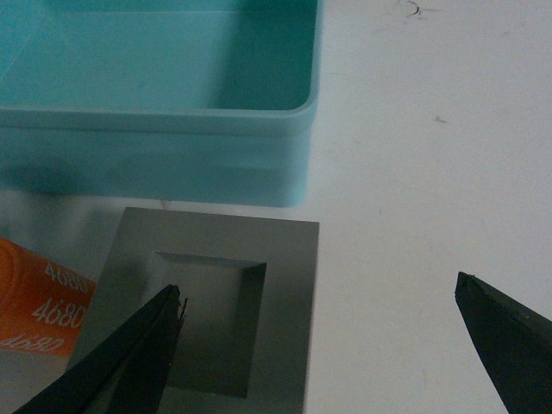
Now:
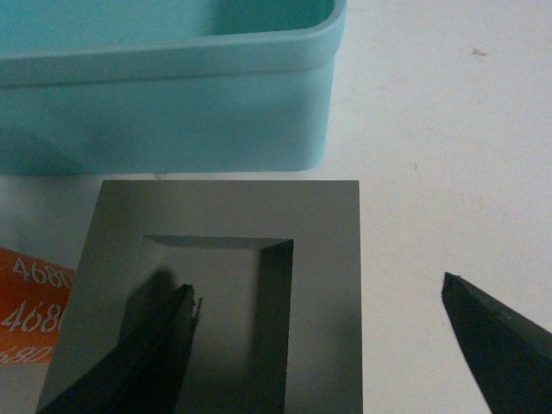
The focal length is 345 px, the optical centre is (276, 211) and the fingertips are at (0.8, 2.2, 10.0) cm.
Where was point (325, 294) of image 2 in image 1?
[287, 306]
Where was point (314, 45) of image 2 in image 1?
[293, 121]
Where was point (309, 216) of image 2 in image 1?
[278, 246]
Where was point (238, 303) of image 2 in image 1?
[221, 308]
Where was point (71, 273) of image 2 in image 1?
[85, 280]
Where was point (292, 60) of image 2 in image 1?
[277, 130]
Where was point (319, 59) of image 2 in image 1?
[297, 130]
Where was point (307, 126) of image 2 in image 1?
[288, 174]
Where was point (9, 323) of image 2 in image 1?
[37, 314]
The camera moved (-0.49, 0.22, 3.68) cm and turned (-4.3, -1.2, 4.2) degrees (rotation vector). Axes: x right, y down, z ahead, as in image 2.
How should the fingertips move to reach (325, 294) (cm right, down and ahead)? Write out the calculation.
In image 1: (287, 306)
Lens distortion: small
Corrected for the turn = (287, 306) rotated by (4.3, 1.2, -4.2) degrees = (300, 277)
Shift in x = 300 - 325 = -25 px
Pixels from centre = 300 - 276 = 24 px
Depth = (focal length * move right - pixels from centre * move ahead) / shift = (345 * (-0.49) - 24 * 3.68) / (-25) = (-169.05 - 88.32) / (-25) = -257.37 / (-25) = 10.3 cm
Right of the camera = (x - centre x) * depth / focal length = (325 - 276) * 10.3 / 345 = 1.5 cm
Down from the camera = (y - centre y) * depth / focal length = (294 - 211) * 10.3 / 345 = 2.5 cm
From the fingertips = (right, down, depth) - fingertips = (1.5, 2.5, 10.3) - (0.8, 2.2, 10.0) = (0.7, 0.3, 0.3) cm
Would the fingertips close on that exact spot? yes
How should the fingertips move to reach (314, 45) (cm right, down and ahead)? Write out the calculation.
In image 1: (293, 121)
Lens distortion: small
Corrected for the turn = (293, 121) rotated by (4.3, 1.2, -4.2) degrees = (293, 91)
Shift in y = 91 - 45 = 46 px
Pixels from centre = 91 - 211 = -120 px
Depth = (focal length * move down - pixels from centre * move ahead) / shift = (345 * 0.22 - (-120) * 3.68) / 46 = (75.9 - (-441.6)) / 46 = 517.5 / 46 = 11.2 cm
Right of the camera = (x - centre x) * depth / focal length = (314 - 276) * 11.2 / 345 = 1.2 cm
Down from the camera = (y - centre y) * depth / focal length = (45 - 211) * 11.2 / 345 = -5.4 cm
From the fingertips = (right, down, depth) - fingertips = (1.2, -5.4, 11.2) - (0.8, 2.2, 10.0) = (0.4, -7.6, 1.2) cm
Would the fingertips close on that exact spot? no
